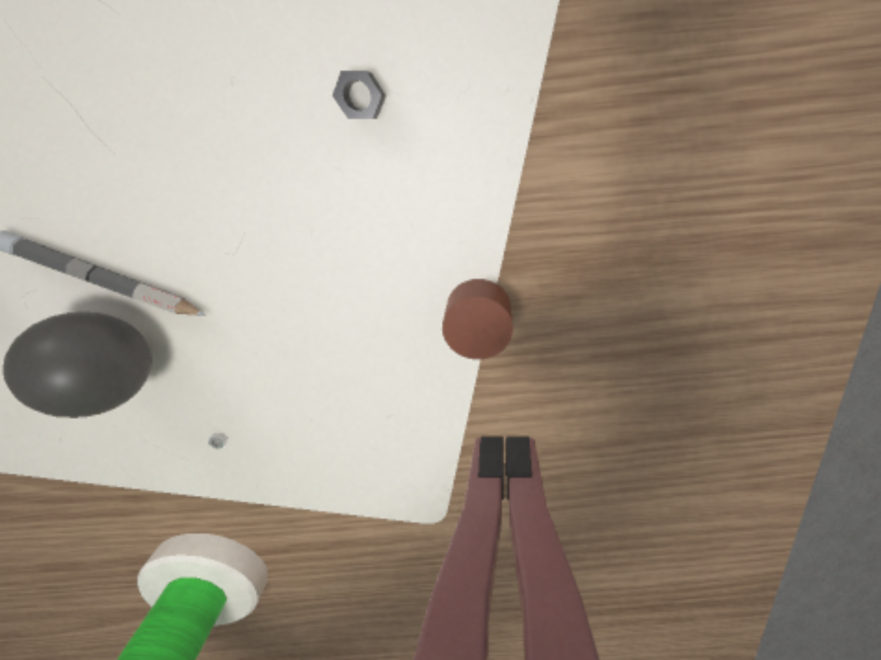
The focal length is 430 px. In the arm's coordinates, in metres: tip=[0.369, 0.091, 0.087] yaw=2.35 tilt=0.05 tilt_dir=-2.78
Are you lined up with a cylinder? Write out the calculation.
Cylinder: at (478, 318)
Where the gripper would land: (500, 335)
Error right in the picture ≈ -0.011 m
Error up in the picture ≈ 0.010 m
Picture right, in the arm's axes = (cos(yaw), sin(yaw)) = (cos(2.35), sin(2.35)) = (-0.703, 0.711)
Picture up, in the arm's axes = (-sin(yaw), cos(yaw)) = (-0.711, -0.703)
Move = error right * picture right + error up * picture up = -0.011 * (-0.703, 0.711) + 0.010 * (-0.711, -0.703) = (0.001, -0.015) m
New position = tip + move = (0.369, 0.091) + (0.001, -0.015) = (0.370, 0.076) m
Length of the move = sqrt(0.001^2 + (-0.015)^2) = 0.015 m
Lined up (within 0.02 m)? 0.015 < 0.02, so yes
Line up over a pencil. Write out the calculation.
Pencil: at (92, 274)
Where the gripper would land: (500, 335)
Error right in the picture ≈ -0.217 m
Error up in the picture ≈ 0.032 m
Picture right, in the arm's axes = (cos(yaw), sin(yaw)) = (cos(2.35), sin(2.35)) = (-0.703, 0.711)
Picture up, in the arm's axes = (-sin(yaw), cos(yaw)) = (-0.711, -0.703)
Move = error right * picture right + error up * picture up = -0.217 * (-0.703, 0.711) + 0.032 * (-0.711, -0.703) = (0.130, -0.177) m
New position = tip + move = (0.369, 0.091) + (0.130, -0.177) = (0.499, -0.086) m
Length of the move = sqrt(0.130^2 + (-0.177)^2) = 0.220 m
Lined up before moving (within 0.02 m)? 0.220 >= 0.02, so no
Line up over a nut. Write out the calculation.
Nut: at (344, 99)
Where the gripper would land: (500, 335)
Error right in the picture ≈ -0.069 m
Error up in the picture ≈ 0.113 m
Picture right, in the arm's axes = (cos(yaw), sin(yaw)) = (cos(2.35), sin(2.35)) = (-0.703, 0.711)
Picture up, in the arm's axes = (-sin(yaw), cos(yaw)) = (-0.711, -0.703)
Move = error right * picture right + error up * picture up = -0.069 * (-0.703, 0.711) + 0.113 * (-0.711, -0.703) = (-0.032, -0.128) m
New position = tip + move = (0.369, 0.091) + (-0.032, -0.128) = (0.337, -0.037) m
Length of the move = sqrt((-0.032)^2 + (-0.128)^2) = 0.132 m
Lined up before moving (within 0.02 m)? 0.132 >= 0.02, so no
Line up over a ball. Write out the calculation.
Ball: at (77, 365)
Where the gripper would land: (500, 335)
Error right in the picture ≈ -0.208 m
Error up in the picture ≈ -0.001 m
Picture right, in the arm's axes = (cos(yaw), sin(yaw)) = (cos(2.35), sin(2.35)) = (-0.703, 0.711)
Picture up, in the arm's axes = (-sin(yaw), cos(yaw)) = (-0.711, -0.703)
Move = error right * picture right + error up * picture up = -0.208 * (-0.703, 0.711) + (-0.001) * (-0.711, -0.703) = (0.147, -0.147) m
New position = tip + move = (0.369, 0.091) + (0.147, -0.147) = (0.516, -0.056) m
Length of the move = sqrt(0.147^2 + (-0.147)^2) = 0.208 m
Lined up before moving (within 0.02 m)? 0.208 >= 0.02, so no
